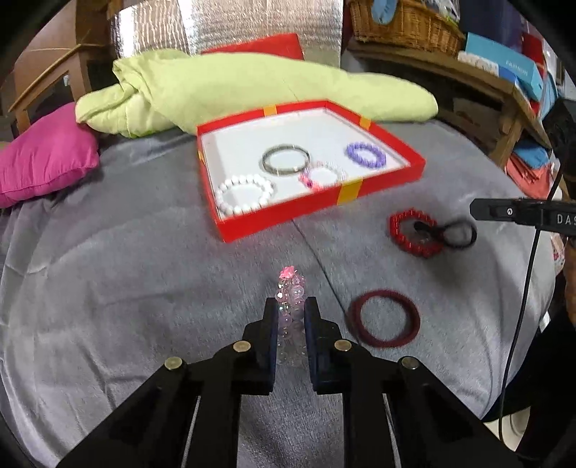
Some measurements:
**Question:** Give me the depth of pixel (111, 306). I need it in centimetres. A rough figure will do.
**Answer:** about 15 centimetres

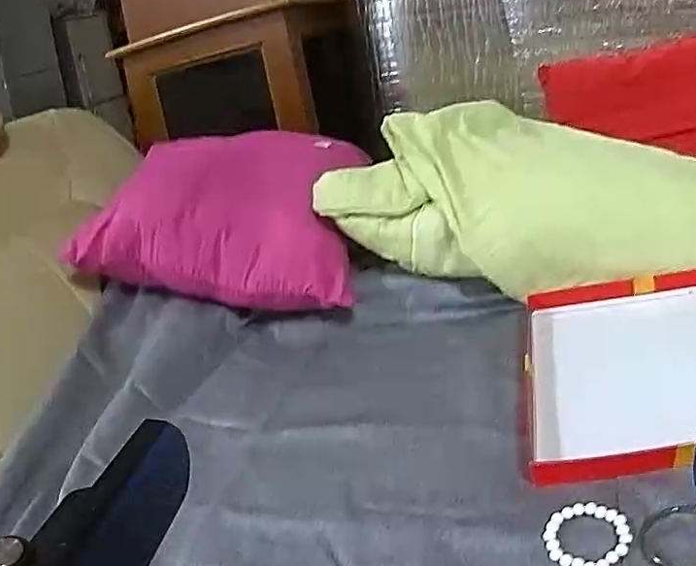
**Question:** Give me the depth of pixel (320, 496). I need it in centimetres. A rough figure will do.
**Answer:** about 48 centimetres

